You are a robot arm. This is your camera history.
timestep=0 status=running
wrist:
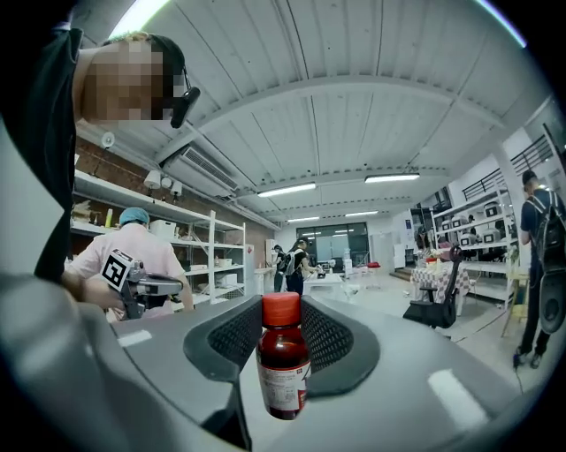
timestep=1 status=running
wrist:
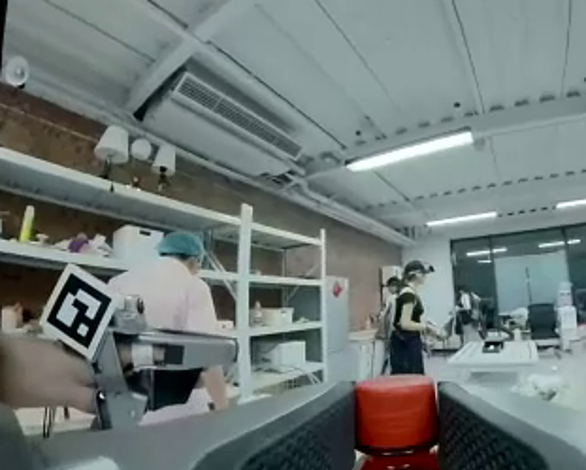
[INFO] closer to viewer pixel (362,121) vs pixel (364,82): Pixel (364,82)
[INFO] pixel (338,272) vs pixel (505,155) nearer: Pixel (505,155)
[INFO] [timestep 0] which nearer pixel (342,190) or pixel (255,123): Pixel (255,123)
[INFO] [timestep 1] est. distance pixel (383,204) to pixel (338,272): 4.7 ft
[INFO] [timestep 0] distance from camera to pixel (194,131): 4.0 ft
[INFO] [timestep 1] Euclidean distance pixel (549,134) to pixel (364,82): 6.9 ft
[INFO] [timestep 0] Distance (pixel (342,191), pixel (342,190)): 0.2 ft
